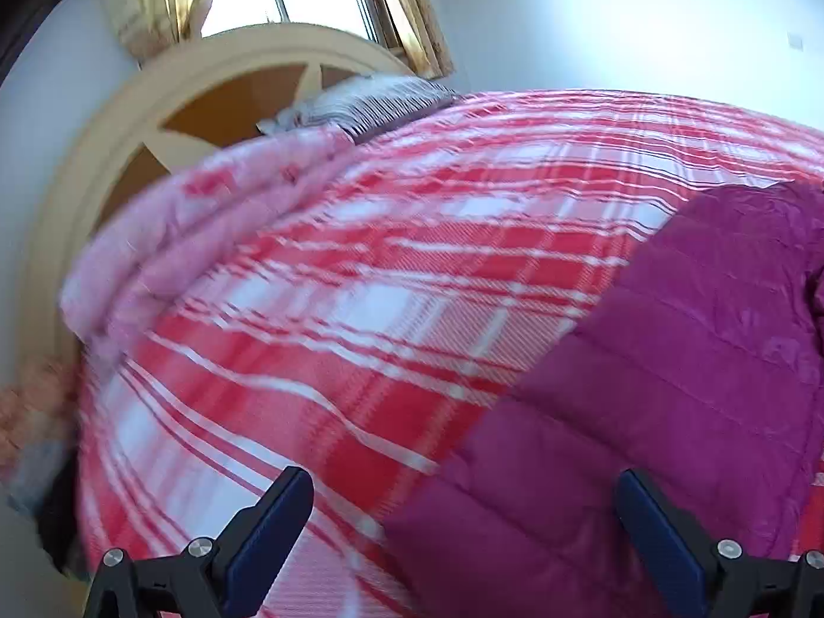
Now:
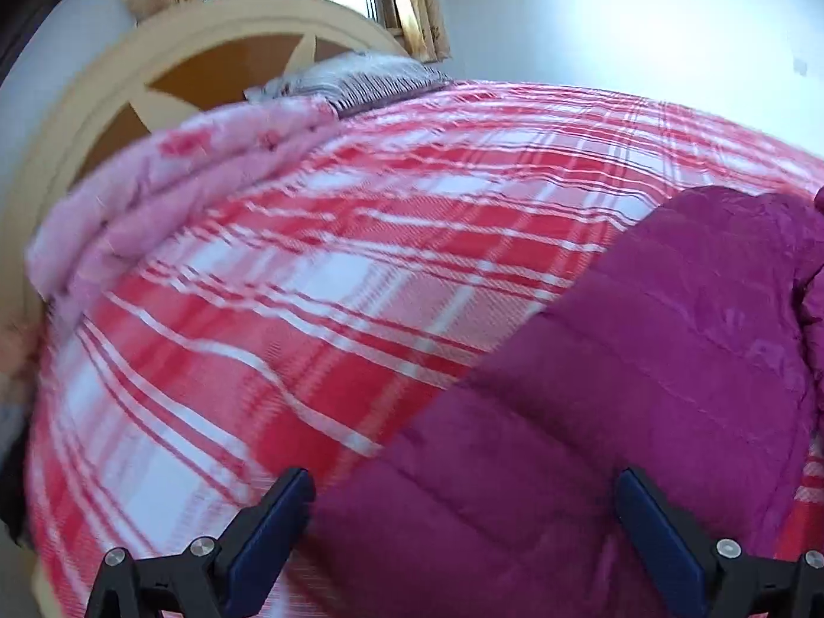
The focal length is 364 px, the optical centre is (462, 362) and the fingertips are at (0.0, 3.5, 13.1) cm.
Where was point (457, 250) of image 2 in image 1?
[488, 274]
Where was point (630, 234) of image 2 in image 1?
[648, 245]
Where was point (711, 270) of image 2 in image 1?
[725, 273]
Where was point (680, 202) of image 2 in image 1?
[693, 206]
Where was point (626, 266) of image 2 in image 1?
[643, 277]
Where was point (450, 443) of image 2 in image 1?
[498, 457]
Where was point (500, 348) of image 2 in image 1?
[536, 366]
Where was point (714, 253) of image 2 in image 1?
[726, 255]
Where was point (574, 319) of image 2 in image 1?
[600, 336]
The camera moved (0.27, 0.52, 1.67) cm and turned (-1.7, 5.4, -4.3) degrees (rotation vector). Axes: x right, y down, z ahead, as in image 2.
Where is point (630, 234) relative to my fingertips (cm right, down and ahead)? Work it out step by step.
In image 1: (648, 245)
Lens distortion: too large to triangulate
Depth ≈ 18.4 cm
Right of the camera ≈ 9.7 cm
Down from the camera ≈ -7.3 cm
From the fingertips = (right, down, depth) - fingertips = (9.7, -7.3, 18.4) - (0.0, 3.5, 13.1) = (9.7, -10.8, 5.3) cm
Would closing now pinch that exact spot? no
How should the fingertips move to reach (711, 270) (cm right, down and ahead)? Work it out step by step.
In image 1: (725, 273)
Lens distortion: too large to triangulate
Depth ≈ 15.3 cm
Right of the camera ≈ 13.0 cm
Down from the camera ≈ -4.8 cm
From the fingertips = (right, down, depth) - fingertips = (13.0, -4.8, 15.3) - (0.0, 3.5, 13.1) = (13.0, -8.3, 2.2) cm
Would closing now pinch that exact spot? no
